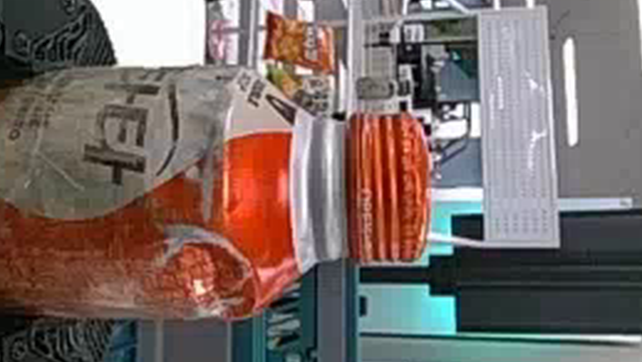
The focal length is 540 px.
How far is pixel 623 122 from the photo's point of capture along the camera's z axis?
4.527 m

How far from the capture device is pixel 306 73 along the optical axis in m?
1.636

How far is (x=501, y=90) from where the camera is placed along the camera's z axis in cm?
151.8

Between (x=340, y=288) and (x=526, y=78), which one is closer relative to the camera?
(x=340, y=288)

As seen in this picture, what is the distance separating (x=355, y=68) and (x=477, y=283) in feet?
2.238

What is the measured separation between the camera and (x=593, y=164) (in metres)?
5.126

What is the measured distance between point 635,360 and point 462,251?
1.044 m

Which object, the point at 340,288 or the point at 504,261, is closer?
the point at 340,288

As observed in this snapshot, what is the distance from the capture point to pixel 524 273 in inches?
55.42

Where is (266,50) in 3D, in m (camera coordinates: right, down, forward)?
(-0.160, -0.380, 1.579)

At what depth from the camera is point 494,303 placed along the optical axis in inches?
58.06

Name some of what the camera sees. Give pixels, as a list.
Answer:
- orange bottle (97, 192)

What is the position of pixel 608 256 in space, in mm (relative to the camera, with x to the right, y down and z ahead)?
(747, 197, 1396)

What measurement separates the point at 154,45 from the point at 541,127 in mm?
1159

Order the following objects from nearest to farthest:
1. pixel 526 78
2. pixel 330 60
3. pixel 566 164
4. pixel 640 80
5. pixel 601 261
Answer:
pixel 601 261
pixel 526 78
pixel 330 60
pixel 640 80
pixel 566 164

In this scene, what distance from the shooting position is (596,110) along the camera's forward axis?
5.178 meters

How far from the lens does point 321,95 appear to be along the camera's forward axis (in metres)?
1.629

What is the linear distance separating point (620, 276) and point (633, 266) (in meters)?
0.041
